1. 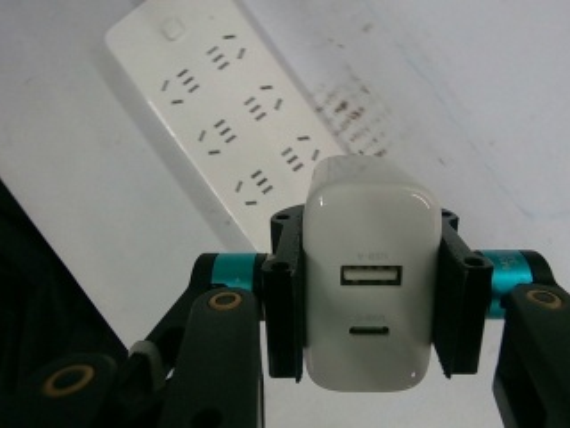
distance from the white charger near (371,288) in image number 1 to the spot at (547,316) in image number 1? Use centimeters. 3.5 centimetres
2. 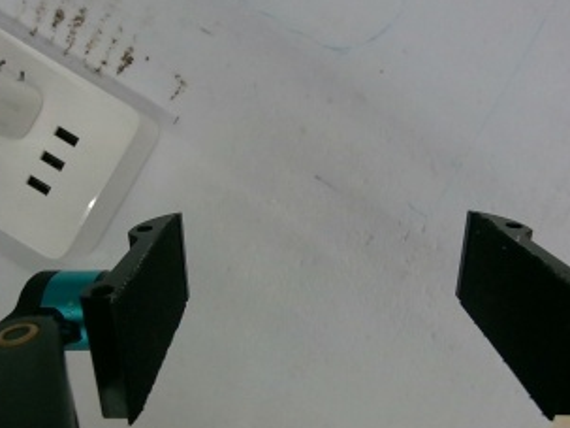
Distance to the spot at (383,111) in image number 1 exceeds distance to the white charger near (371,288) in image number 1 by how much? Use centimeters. 19.2 centimetres
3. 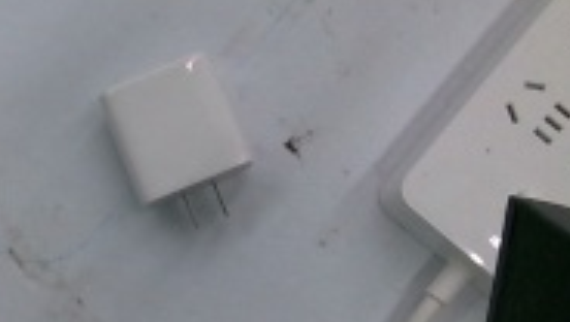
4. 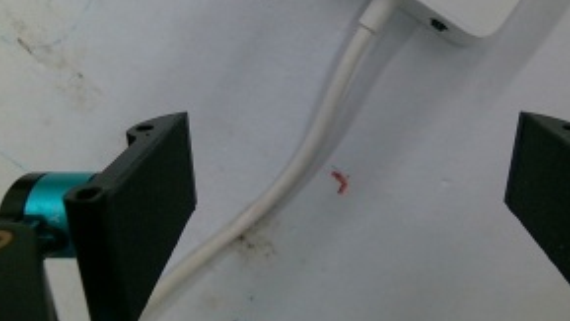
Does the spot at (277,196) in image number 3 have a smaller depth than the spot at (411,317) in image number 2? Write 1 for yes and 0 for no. 0
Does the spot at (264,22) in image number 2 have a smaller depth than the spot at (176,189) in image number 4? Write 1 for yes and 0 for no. 0
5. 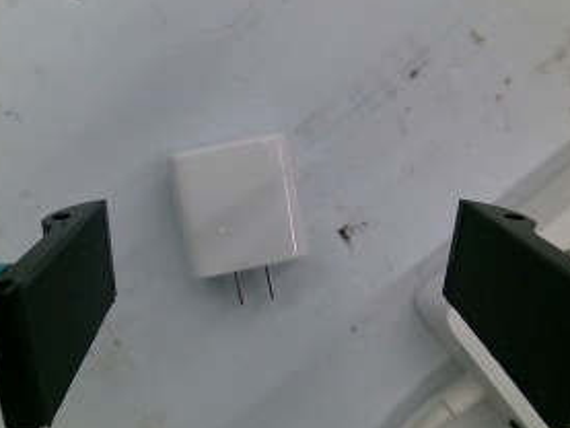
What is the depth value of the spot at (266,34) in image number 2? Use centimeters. 22.5 centimetres
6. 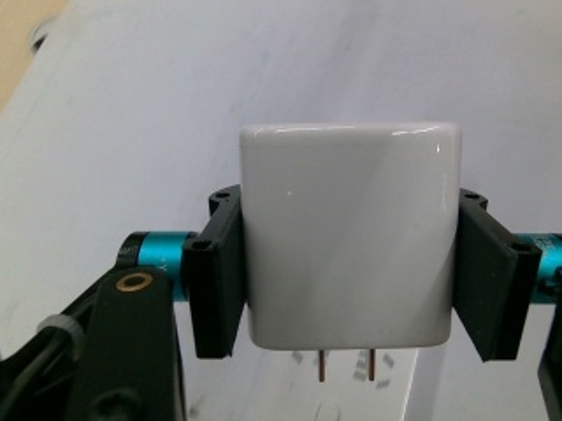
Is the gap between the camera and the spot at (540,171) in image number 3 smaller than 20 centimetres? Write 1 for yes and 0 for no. 0
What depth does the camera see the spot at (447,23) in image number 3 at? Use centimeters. 30.8 centimetres
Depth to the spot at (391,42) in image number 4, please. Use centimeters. 19.0 centimetres
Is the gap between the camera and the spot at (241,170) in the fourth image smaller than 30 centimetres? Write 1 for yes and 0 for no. 1
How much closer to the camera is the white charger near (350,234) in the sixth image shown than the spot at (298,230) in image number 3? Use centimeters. 20.4 centimetres
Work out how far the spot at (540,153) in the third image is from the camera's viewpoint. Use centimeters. 27.3 centimetres
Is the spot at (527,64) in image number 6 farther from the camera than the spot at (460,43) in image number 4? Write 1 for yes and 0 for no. 1
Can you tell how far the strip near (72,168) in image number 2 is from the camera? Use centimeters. 19.8 centimetres
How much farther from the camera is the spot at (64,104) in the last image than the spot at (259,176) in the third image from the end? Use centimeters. 12.5 centimetres
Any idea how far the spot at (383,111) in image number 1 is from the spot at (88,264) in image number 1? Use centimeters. 25.0 centimetres
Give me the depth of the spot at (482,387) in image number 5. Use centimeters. 18.9 centimetres
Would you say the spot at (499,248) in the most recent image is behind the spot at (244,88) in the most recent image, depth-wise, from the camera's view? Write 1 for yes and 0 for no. 0
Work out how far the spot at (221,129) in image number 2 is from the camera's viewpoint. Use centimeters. 22.6 centimetres
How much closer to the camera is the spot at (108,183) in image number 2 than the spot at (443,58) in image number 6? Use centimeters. 11.6 centimetres
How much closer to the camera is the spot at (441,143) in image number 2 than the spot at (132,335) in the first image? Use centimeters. 8.0 centimetres
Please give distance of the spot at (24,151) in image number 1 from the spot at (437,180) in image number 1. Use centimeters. 31.1 centimetres
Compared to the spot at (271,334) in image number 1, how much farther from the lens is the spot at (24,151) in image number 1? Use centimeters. 22.7 centimetres
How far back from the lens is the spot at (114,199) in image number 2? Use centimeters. 21.5 centimetres
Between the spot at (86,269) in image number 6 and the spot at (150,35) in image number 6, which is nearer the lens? the spot at (86,269) in image number 6
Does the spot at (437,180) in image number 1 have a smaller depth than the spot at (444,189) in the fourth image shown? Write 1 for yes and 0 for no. 0
